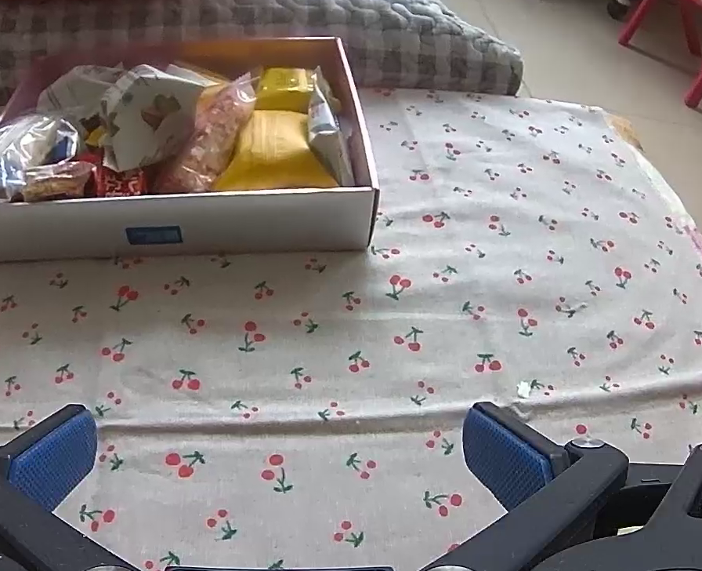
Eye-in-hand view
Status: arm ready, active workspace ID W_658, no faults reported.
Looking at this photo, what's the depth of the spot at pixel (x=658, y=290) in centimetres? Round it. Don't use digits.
thirty-five centimetres
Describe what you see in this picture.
An open box filled with packaged items sits on a cloth printed with cherries, with the two blue-padded jaws of a gripper in the foreground.
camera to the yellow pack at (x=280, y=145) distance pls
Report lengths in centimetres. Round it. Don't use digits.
thirty-three centimetres
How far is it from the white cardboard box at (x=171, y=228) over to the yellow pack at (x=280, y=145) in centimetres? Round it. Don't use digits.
eight centimetres
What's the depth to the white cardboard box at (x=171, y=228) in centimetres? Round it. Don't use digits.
thirty-one centimetres
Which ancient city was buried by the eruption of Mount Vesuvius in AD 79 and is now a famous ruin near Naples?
Pompeii was buried by that eruption.
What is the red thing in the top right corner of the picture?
It is part of a red object with legs standing on the floor, perhaps a stool or chair.
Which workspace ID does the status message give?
The workspace ID is W_658.
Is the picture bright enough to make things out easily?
Yes, it is lit well enough to see things clearly, though the image is a little soft.
